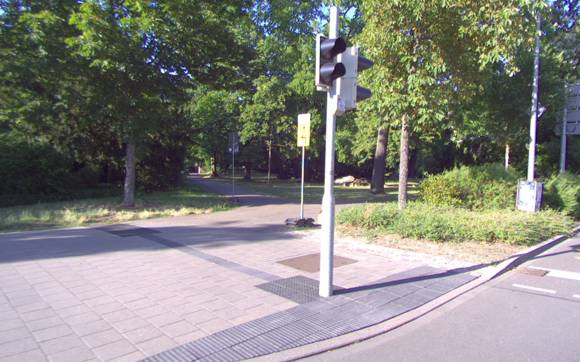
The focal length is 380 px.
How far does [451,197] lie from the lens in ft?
40.6

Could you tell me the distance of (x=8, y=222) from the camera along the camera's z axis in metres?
9.88

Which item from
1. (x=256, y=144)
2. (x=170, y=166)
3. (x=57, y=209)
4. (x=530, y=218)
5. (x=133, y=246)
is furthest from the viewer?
(x=256, y=144)

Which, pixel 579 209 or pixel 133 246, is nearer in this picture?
pixel 133 246

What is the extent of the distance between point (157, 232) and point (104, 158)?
1175 cm

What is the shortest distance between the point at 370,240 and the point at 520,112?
11.5m

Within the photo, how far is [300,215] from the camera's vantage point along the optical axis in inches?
486

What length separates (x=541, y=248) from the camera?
769 cm

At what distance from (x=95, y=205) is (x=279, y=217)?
664cm

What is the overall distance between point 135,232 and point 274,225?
11.2 ft

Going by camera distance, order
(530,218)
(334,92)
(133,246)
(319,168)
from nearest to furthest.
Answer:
(334,92), (133,246), (530,218), (319,168)

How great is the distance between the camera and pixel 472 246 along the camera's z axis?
7444mm

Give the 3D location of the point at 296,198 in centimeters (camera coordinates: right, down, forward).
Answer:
(31, 81, 1844)

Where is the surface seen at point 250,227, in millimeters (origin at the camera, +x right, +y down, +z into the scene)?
(-990, 1126, 9799)

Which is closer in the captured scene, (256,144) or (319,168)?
(256,144)

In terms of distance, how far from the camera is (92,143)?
18.3 meters

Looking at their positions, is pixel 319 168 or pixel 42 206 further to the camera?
pixel 319 168

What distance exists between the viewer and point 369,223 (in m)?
9.41

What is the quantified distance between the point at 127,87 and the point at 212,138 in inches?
1113

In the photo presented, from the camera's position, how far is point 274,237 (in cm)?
851

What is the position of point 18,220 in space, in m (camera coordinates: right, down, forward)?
(-7.13, 0.99, 10.21)

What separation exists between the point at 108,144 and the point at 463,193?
17044mm

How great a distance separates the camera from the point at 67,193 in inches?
615
